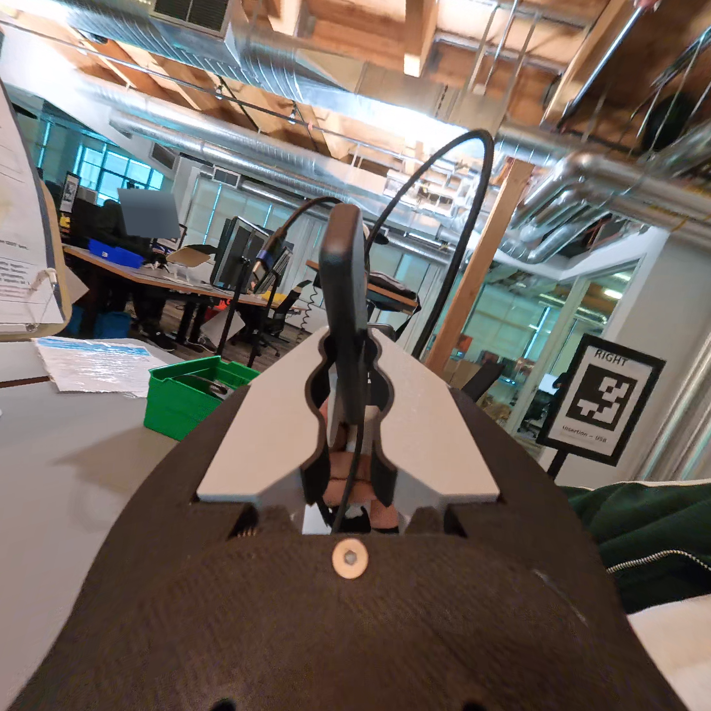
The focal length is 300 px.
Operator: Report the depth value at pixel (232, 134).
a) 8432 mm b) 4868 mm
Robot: b
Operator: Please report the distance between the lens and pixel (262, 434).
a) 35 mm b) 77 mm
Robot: b
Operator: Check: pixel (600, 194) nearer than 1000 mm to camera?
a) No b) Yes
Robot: a
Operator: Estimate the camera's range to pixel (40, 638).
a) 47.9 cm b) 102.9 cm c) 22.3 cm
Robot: c
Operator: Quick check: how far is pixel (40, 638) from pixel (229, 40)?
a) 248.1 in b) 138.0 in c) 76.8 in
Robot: b
